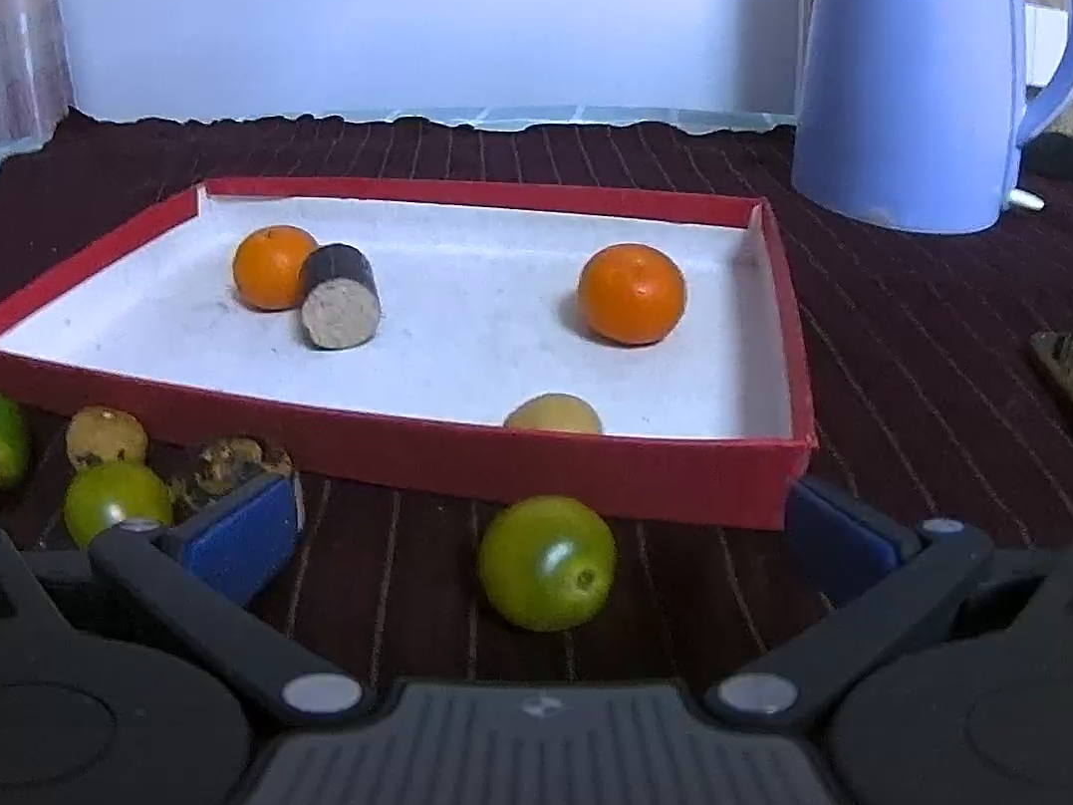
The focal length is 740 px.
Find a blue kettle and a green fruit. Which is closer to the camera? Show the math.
Blue kettle: pixel (930, 35), depth ≈ 37.3 cm
Green fruit: pixel (549, 561), depth ≈ 16.6 cm
Depths: 16.6 < 37.3
Answer: green fruit
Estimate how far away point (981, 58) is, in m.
0.372
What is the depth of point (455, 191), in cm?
37.9
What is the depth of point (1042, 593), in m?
0.063
